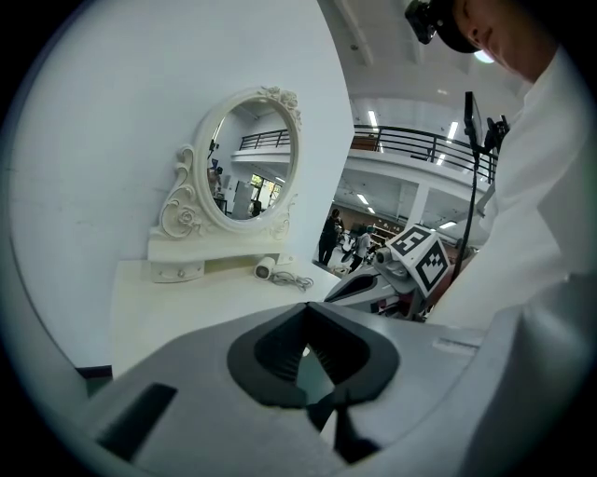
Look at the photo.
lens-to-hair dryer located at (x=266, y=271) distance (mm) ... 573
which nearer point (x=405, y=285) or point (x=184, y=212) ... point (x=405, y=285)
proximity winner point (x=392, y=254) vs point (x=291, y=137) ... point (x=392, y=254)
